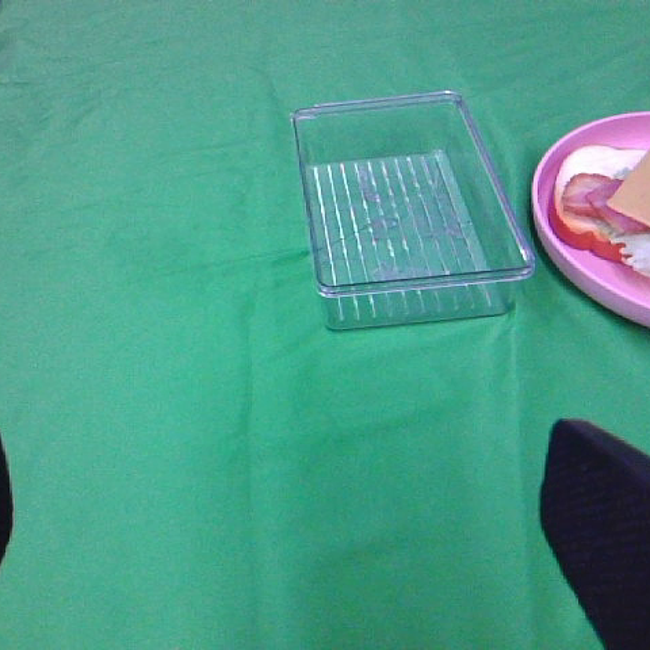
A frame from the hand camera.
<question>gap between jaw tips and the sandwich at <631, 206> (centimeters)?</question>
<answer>40.3 cm.</answer>
